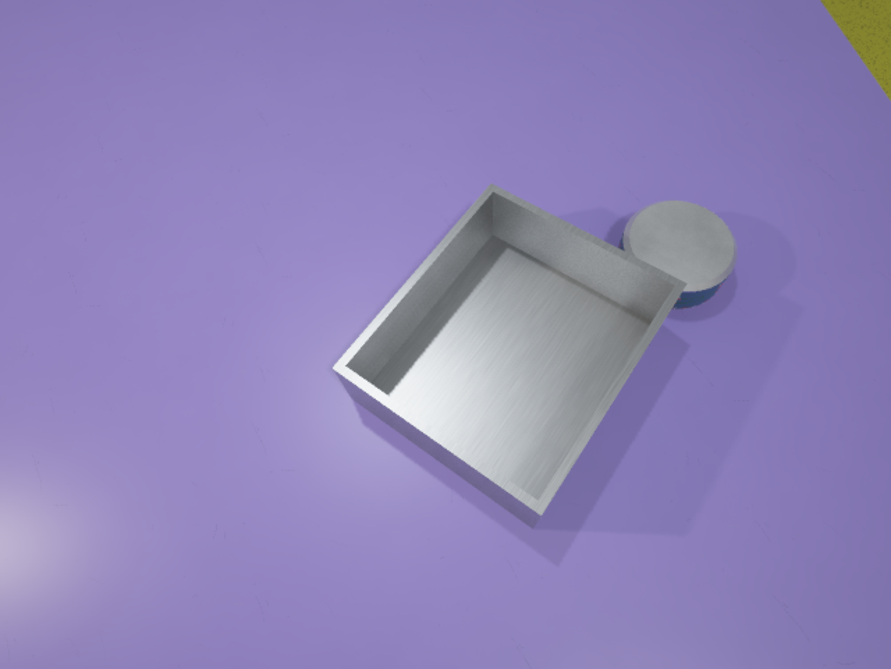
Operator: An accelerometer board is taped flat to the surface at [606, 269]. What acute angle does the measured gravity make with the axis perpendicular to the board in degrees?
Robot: around 90 degrees
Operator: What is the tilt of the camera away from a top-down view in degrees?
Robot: around 26 degrees
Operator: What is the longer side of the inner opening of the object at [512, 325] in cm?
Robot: around 17cm
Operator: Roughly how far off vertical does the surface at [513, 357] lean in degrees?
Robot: around 90 degrees
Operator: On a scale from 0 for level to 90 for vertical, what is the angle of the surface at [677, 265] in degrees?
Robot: around 0 degrees
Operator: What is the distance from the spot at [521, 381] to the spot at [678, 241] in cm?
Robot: around 16cm
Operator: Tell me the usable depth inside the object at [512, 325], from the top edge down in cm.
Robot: around 5cm
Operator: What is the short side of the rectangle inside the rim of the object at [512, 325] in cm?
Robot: around 15cm
